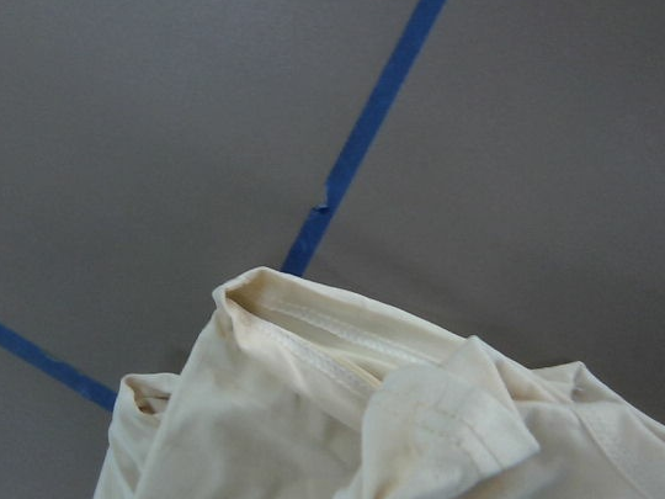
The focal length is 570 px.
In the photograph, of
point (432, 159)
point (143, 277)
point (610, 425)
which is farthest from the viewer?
point (143, 277)

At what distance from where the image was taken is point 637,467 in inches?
8.23

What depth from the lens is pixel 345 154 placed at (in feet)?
0.790

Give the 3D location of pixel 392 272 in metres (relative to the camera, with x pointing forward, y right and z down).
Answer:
(0.241, 0.025, 0.010)

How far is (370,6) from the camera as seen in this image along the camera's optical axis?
0.779 feet

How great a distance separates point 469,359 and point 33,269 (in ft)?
0.669

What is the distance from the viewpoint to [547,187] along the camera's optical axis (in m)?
0.231

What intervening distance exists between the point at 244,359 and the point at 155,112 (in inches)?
4.58

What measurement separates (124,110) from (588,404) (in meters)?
0.228

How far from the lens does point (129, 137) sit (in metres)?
0.255

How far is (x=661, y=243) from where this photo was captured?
227 millimetres

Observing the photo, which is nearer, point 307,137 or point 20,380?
point 307,137

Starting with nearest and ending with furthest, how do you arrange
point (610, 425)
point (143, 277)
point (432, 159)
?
point (610, 425) → point (432, 159) → point (143, 277)

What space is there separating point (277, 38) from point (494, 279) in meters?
0.136

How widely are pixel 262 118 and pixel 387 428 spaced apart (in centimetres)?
14.2

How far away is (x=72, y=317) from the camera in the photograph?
26.5cm

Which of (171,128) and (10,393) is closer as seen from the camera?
(171,128)

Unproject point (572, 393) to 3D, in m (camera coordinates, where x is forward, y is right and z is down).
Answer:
(0.224, 0.093, 0.056)

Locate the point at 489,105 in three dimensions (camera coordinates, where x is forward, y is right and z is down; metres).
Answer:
(0.233, 0.063, -0.058)

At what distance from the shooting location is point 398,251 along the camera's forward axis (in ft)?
0.786

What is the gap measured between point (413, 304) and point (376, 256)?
25mm

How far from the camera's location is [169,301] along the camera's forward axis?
0.255m
